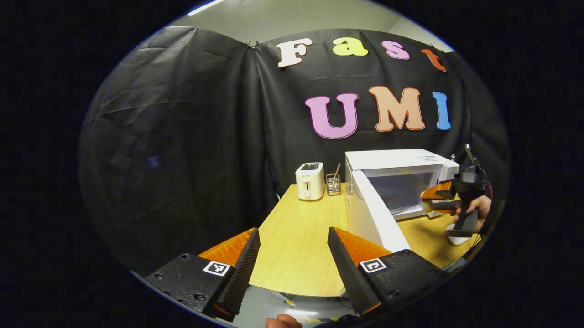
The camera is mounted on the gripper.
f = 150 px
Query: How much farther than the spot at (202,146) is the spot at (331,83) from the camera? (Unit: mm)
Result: 227
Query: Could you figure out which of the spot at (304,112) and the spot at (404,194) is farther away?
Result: spot at (304,112)
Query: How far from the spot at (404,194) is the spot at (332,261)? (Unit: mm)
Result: 428
